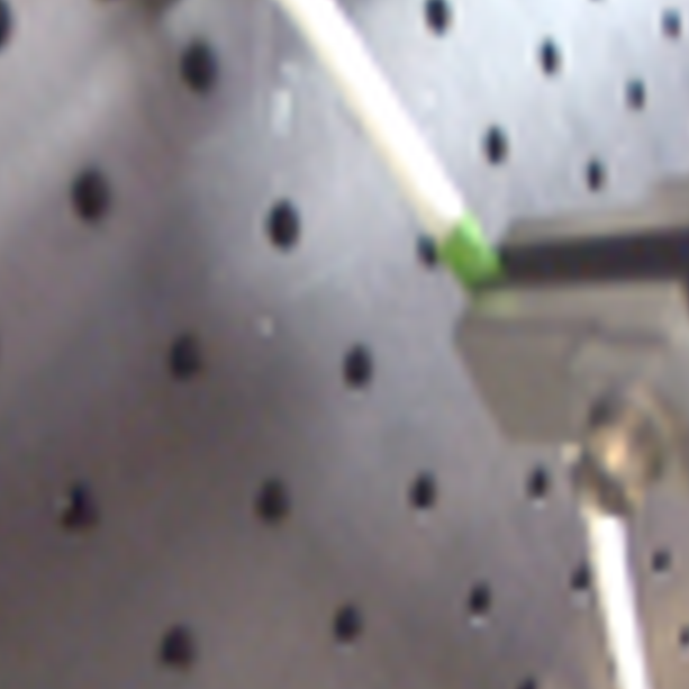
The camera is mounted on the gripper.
So which is further, the spot at <249, 58> or the spot at <639, 185>? Reply in plain English.
Ranking the spot at <249, 58> and the spot at <639, 185> by depth, the farther comes out as the spot at <639, 185>.
Tell me which of the spot at <448, 403> and the spot at <131, 421> sits nearer to the lens. Reply in plain English.
Looking at the spot at <448, 403> and the spot at <131, 421>, the camera sits closer to the spot at <131, 421>.
please estimate depth for the spot at <294, 530>
Reply in plain English.
The distance from the camera to the spot at <294, 530> is 15.9 centimetres.
Is the spot at <294, 376> nearer than 27 centimetres to the camera or not?
Yes
